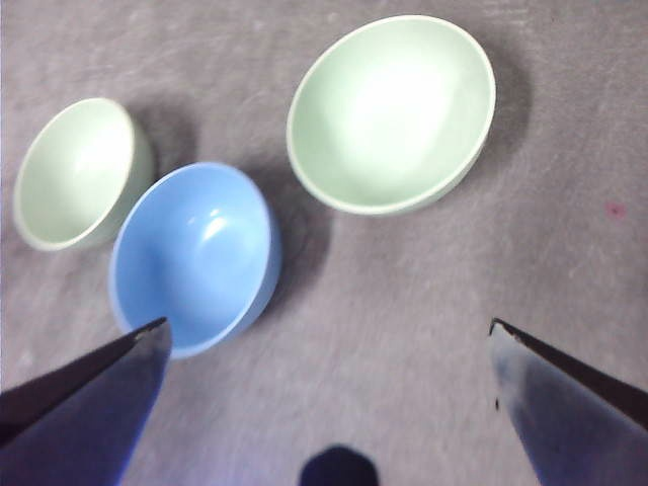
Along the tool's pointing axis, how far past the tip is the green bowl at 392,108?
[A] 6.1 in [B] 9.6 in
B
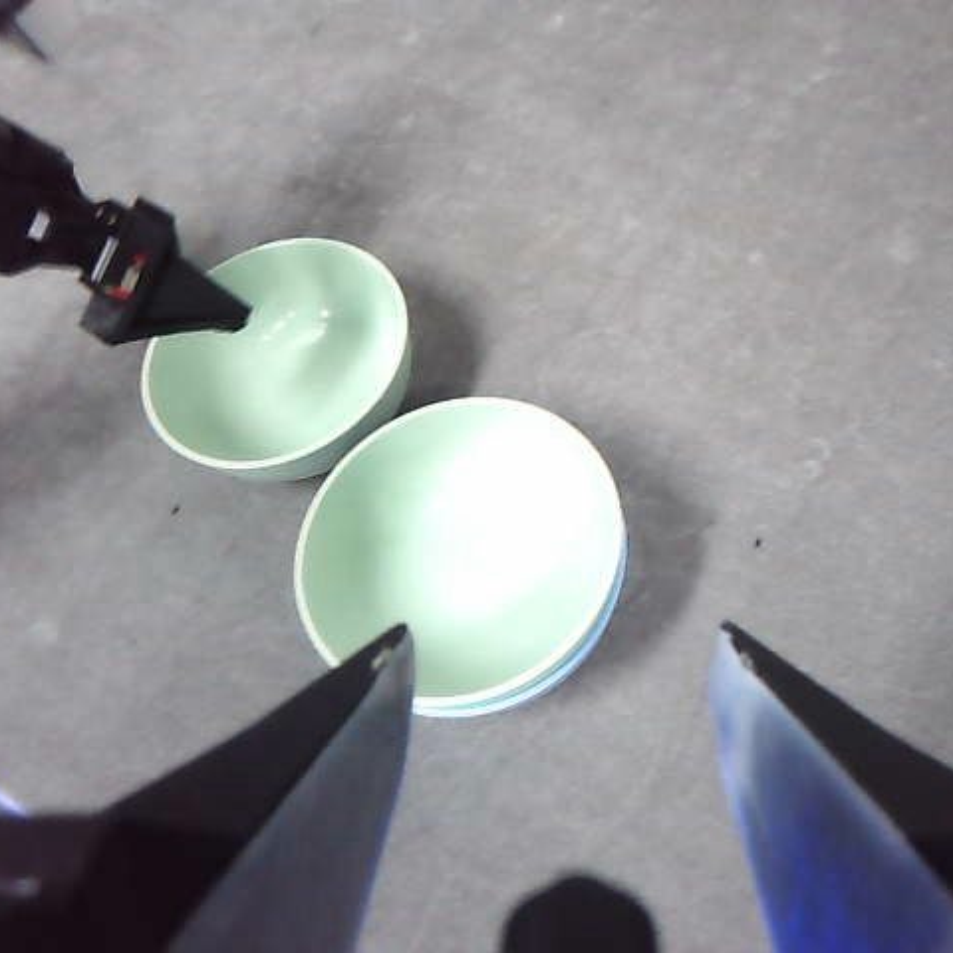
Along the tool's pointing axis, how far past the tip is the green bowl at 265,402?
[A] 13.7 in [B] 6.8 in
A
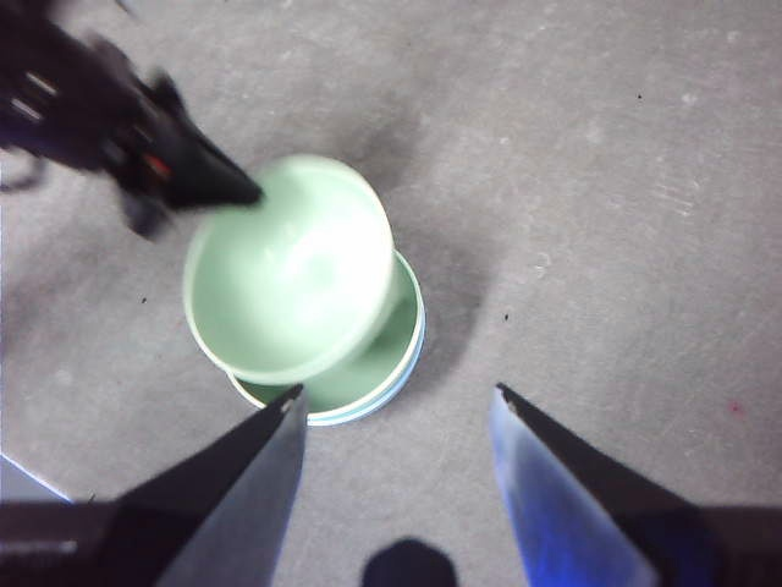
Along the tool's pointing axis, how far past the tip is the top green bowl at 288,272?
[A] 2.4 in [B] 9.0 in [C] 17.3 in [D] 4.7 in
B
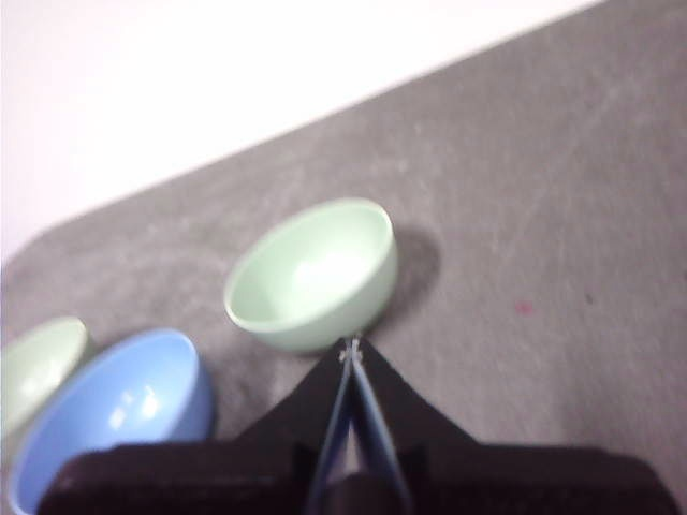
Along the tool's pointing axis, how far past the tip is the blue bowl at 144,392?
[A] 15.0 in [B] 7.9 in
B
